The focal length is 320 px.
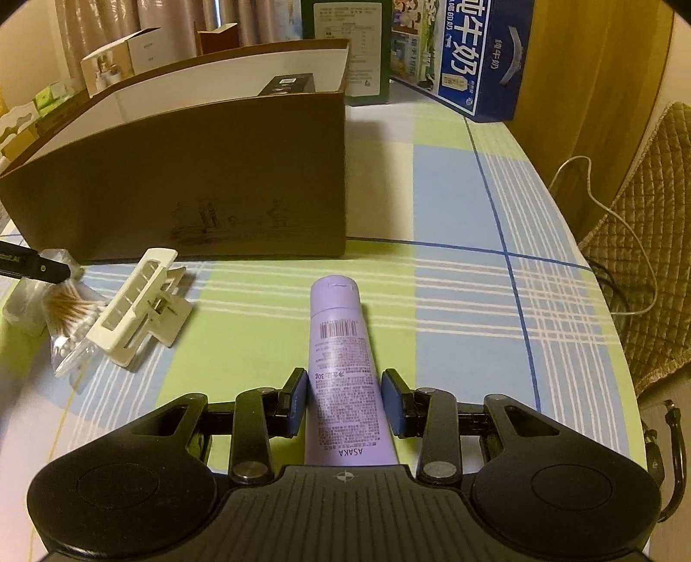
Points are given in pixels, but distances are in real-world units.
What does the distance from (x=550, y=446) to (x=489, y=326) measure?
14.2 centimetres

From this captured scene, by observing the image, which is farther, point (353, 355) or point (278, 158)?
point (278, 158)

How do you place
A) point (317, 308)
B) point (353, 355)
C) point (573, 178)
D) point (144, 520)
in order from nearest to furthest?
point (144, 520)
point (353, 355)
point (317, 308)
point (573, 178)

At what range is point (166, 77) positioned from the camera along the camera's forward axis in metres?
0.297

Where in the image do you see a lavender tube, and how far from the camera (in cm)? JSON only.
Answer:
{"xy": [341, 368], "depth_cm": 13.1}

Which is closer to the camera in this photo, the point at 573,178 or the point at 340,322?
the point at 340,322

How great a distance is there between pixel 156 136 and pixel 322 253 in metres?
0.136

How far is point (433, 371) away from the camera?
0.570 ft

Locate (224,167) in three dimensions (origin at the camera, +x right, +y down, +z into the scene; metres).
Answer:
(-0.070, -0.076, 0.167)

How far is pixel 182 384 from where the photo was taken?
0.553 ft

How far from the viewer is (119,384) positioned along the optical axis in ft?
0.540

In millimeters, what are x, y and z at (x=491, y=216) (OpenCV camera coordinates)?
(129, -72, 257)

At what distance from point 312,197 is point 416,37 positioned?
1.484 feet

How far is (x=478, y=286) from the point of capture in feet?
0.690

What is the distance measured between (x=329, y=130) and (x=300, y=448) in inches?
6.16

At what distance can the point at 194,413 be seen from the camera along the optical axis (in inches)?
3.05

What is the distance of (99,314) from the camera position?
18.3 centimetres

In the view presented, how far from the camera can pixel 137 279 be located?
18.5 centimetres
